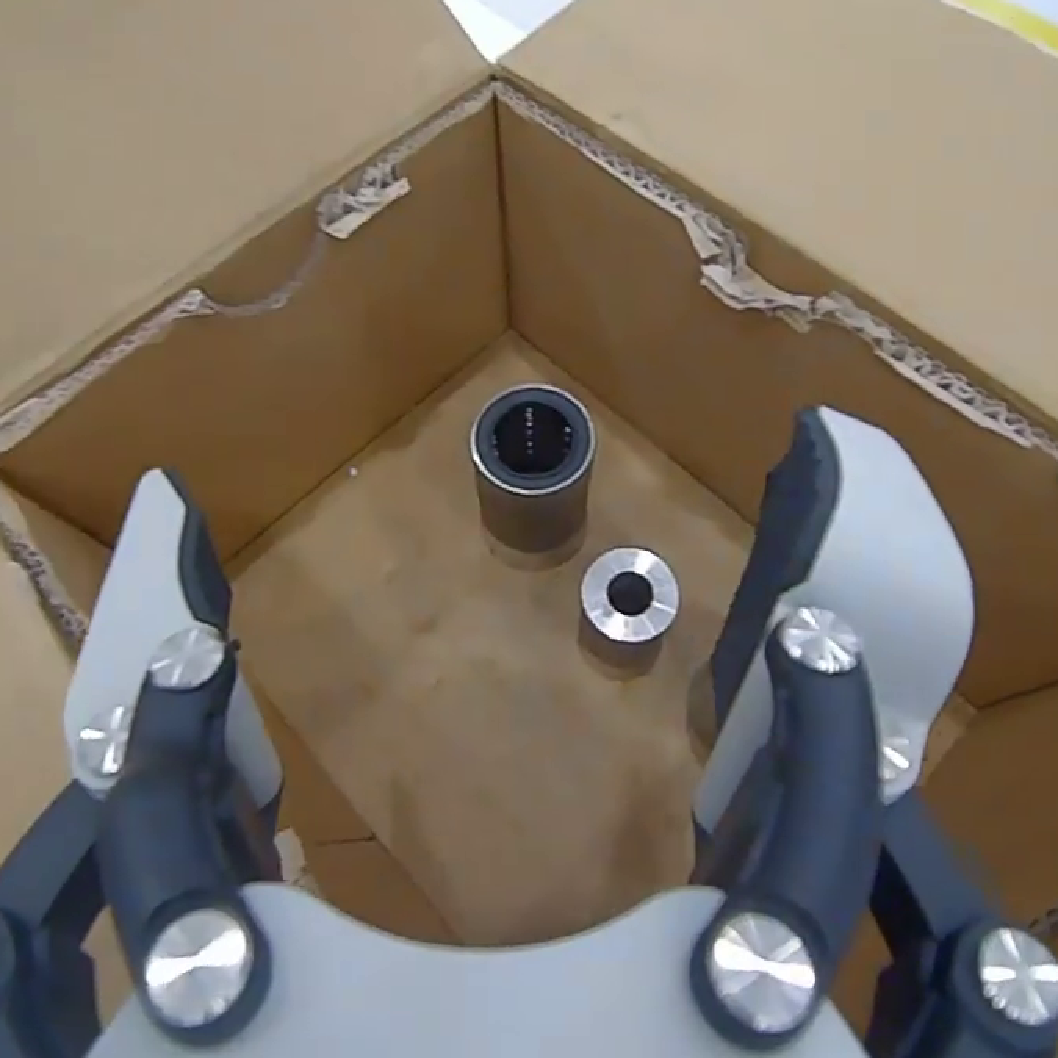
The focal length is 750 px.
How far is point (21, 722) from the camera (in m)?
0.180
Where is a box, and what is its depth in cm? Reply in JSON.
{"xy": [168, 172], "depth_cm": 23.6}
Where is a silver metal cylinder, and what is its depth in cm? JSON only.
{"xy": [536, 435], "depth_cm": 32.3}
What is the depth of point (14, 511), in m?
0.215
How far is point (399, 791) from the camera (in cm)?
30.9
